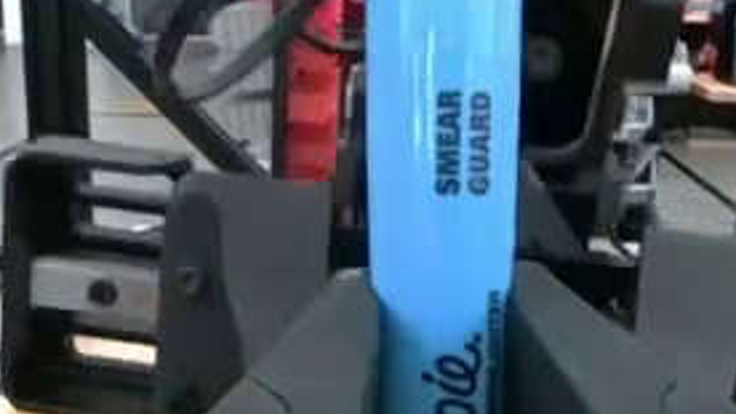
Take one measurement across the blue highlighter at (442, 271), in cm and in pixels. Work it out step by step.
Actual size ≈ 1.5 cm
Edge pixels: (369, 271), (510, 271)
Size in the image = 510 − 369 = 141 px
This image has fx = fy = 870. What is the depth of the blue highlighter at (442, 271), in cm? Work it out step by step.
Distance from the camera = focal length × actual size / size in the image = 870 × 1.5 / 141 = 9.3 cm
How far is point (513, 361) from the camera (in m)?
0.088
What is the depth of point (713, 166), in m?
3.588
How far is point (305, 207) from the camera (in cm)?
15.7
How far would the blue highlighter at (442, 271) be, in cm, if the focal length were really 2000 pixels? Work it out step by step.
Distance from the camera = focal length × actual size / size in the image = 2000 × 1.5 / 141 = 21.3 cm
